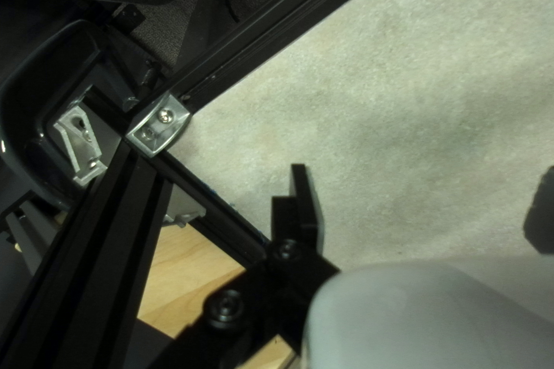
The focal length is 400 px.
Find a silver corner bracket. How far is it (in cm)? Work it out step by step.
Pixel: (157, 125)
Endpoints: (137, 148), (180, 102)
Apparent size = √((180 − 137)² + (148 − 102)²) = 63 px
Actual size ≈ 3.5 cm
Distance = focal length × actual size / apparent size = 400 × 3.5 / 63 = 22.2 cm
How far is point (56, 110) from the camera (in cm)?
24.8
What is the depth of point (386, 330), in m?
0.068
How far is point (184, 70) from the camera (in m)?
0.222
